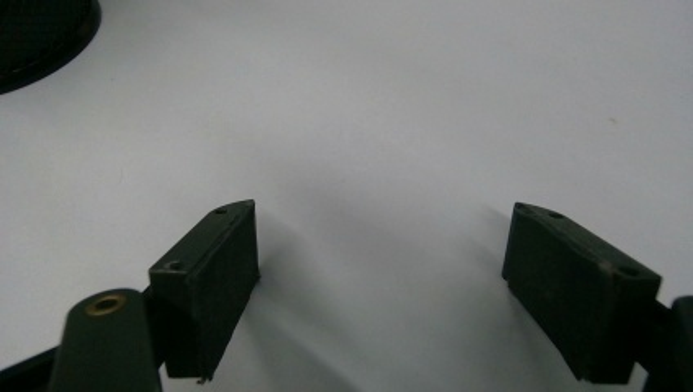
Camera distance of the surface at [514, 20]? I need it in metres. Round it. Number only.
0.16
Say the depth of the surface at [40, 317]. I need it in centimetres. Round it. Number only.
10
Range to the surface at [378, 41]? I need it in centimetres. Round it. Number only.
15
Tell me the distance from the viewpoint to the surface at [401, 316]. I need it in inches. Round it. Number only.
4
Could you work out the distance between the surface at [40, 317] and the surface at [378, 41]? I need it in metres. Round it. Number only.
0.15
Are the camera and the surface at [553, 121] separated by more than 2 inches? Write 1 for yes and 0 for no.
1
